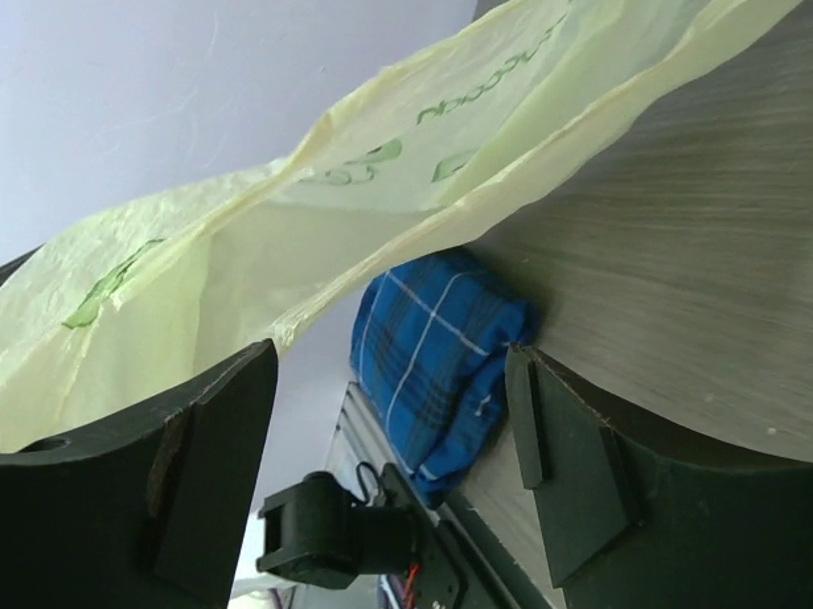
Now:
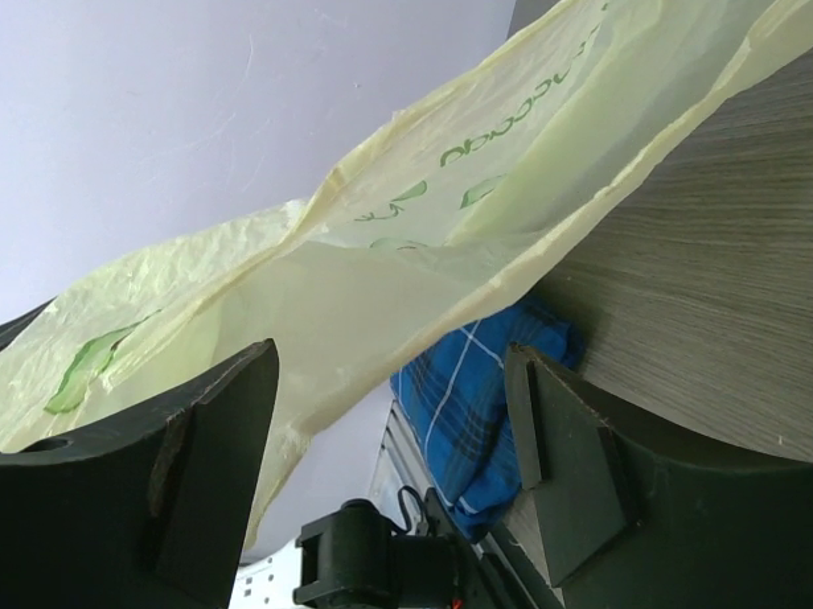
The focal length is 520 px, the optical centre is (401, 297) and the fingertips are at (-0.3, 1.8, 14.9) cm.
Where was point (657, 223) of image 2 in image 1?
[608, 210]
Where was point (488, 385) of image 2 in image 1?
[450, 358]
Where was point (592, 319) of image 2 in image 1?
[547, 297]
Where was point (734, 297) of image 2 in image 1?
[673, 275]
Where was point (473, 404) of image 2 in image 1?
[435, 377]
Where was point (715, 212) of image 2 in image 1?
[658, 199]
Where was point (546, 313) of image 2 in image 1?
[505, 292]
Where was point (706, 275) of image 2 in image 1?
[650, 256]
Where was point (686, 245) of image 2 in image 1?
[633, 229]
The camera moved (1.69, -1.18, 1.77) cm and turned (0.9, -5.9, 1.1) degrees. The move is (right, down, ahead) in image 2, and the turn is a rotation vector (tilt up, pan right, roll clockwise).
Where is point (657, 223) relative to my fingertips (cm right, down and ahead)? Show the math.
In image 1: (608, 210)
Lens distortion: small, but the shift is too small to rely on once the turn is undone
Estimated depth ~ 33.4 cm
Right of the camera ~ 16.6 cm
Down from the camera ~ -4.8 cm
Offset = (right, down, depth) - fingertips = (16.6, -4.8, 33.4) - (-0.3, 1.8, 14.9) = (16.9, -6.6, 18.5) cm
Is that point where the fingertips would close? no
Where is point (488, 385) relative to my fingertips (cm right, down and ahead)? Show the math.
In image 1: (450, 358)
Lens distortion: small
Without the rotation = (450, 358) rotated by (-0.9, 5.9, -1.1) degrees = (506, 366)
Shift in y = 366 - 385 = -19 px
Pixels from centre = 366 - 297 = 69 px
Depth = (focal length * move down - pixels from centre * move ahead) / shift = (520 * (-1.18) - 69 * 1.77) / (-19) = (-613.6 - 122.13) / (-19) = -735.73 / (-19) = 38.7 cm
Right of the camera = (x - centre x) * depth / focal length = (488 - 401) * 38.7 / 520 = 6.5 cm
Down from the camera = (y - centre y) * depth / focal length = (385 - 297) * 38.7 / 520 = 6.5 cm
Offset = (right, down, depth) - fingertips = (6.5, 6.5, 38.7) - (-0.3, 1.8, 14.9) = (6.8, 4.7, 23.8) cm
Is that point where the fingertips would close? no
